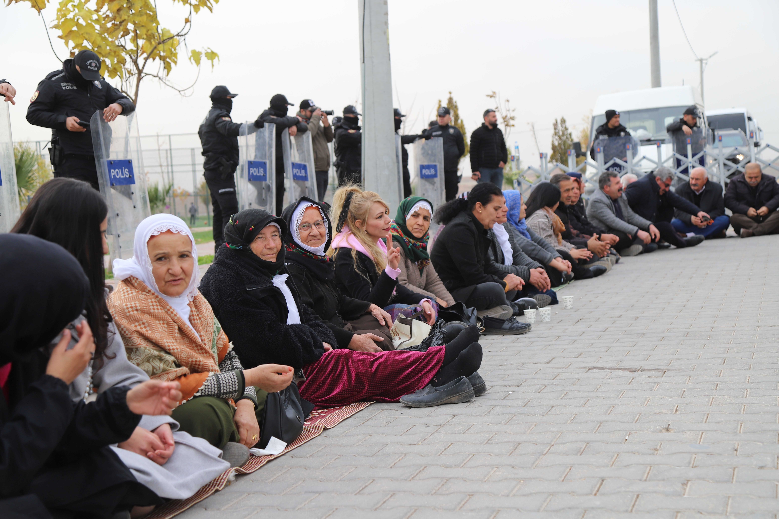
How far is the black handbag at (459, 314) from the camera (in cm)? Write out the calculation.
Opposite edges: (437, 312), (477, 316)
True size ≈ 32.4 cm
Size in pixels = sqrt((477 - 437)^2 + (316 - 312)^2) = 40 px
Focal length ≈ 740 px
Distance from the camera = focal length * true size / size in pixels = 740 * 32.4 / 40 = 599.4 cm
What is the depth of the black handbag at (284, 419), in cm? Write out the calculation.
Opposite edges: (293, 381), (255, 446)
True size ≈ 37.6 cm
Size in pixels = sqrt((293 - 255)^2 + (446 - 381)^2) = 75 px
Distance from the camera = focal length * true size / size in pixels = 740 * 37.6 / 75 = 371.0 cm
